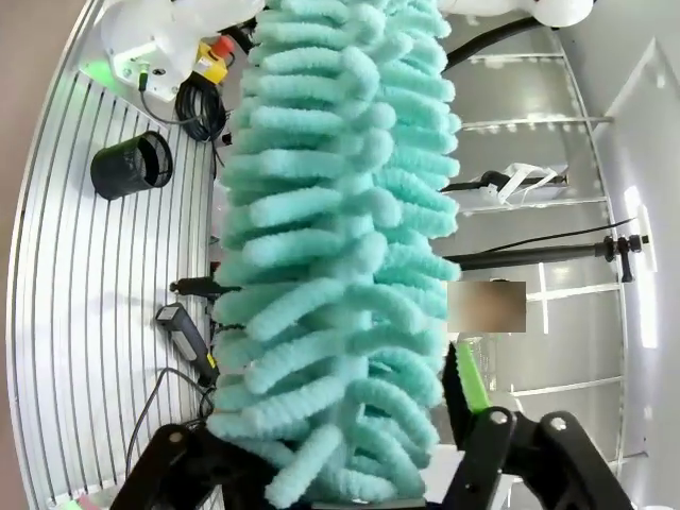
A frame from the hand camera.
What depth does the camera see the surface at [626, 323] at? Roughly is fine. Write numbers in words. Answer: Two thousand one hundred twenty-five millimetres.
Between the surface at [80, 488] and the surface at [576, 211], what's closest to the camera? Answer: The surface at [80, 488].
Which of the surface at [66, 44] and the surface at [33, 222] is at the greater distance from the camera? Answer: The surface at [33, 222].
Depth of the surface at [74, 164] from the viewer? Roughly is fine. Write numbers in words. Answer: Four hundred thirty-two millimetres.
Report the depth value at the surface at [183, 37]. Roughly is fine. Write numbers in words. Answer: Four hundred seventy-four millimetres.
